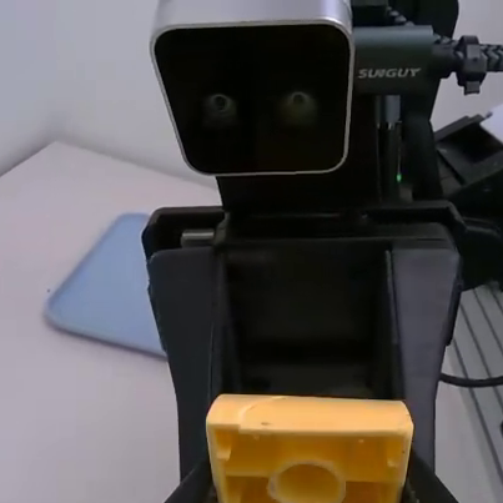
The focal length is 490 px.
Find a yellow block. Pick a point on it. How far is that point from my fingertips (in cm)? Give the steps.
Where the fingertips would meet: at (309, 481), depth ≈ 9.5 cm
Yellow block: at (311, 468), depth ≈ 7.9 cm
Forward = object depth − fingertip depth = 7.9 − 9.5 = -1.6 cm
Right of the fingertips ≈ 0.0 cm
Down from the fingertips ≈ -0.8 cm
Straight-line distance = √(forward² + right² + down²) = √((-1.6)² + 0.0² + (-0.8)²) = 1.8 cm
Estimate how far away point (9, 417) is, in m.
0.397
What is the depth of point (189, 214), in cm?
15.4
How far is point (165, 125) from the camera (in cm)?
80.9
